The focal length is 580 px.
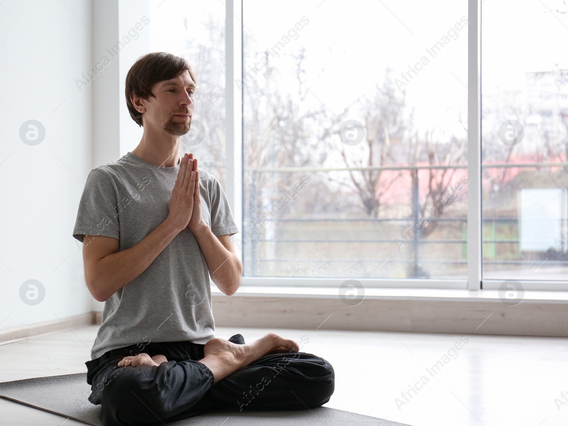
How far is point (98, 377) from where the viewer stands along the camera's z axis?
1.59 meters

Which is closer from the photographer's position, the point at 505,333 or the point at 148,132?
the point at 148,132

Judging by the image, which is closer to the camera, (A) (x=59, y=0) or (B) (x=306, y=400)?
(B) (x=306, y=400)

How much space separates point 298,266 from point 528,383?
184 cm

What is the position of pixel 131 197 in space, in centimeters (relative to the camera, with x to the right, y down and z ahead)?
(-44, -4, 168)

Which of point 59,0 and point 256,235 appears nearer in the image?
point 59,0

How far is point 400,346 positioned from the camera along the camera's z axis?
107 inches

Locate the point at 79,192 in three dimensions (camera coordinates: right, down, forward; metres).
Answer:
(-1.16, -0.12, 3.28)

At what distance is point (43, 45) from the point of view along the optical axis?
119 inches

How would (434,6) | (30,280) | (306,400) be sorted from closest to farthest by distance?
(306,400) → (30,280) → (434,6)

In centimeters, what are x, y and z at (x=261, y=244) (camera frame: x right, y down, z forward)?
(-14, 21, 375)

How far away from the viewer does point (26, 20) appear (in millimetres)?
2896

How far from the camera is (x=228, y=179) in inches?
145

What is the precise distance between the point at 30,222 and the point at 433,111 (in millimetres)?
2342

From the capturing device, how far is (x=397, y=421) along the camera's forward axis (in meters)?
1.63

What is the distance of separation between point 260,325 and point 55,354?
1.14m

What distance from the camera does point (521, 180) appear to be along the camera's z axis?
3390 mm

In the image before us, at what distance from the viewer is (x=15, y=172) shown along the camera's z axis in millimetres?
2802

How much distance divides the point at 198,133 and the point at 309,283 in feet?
4.01

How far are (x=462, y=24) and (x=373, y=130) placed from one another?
2.58 ft

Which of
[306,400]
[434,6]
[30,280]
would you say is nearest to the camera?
[306,400]

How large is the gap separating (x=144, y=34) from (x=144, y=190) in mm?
2189

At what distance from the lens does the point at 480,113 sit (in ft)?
11.1
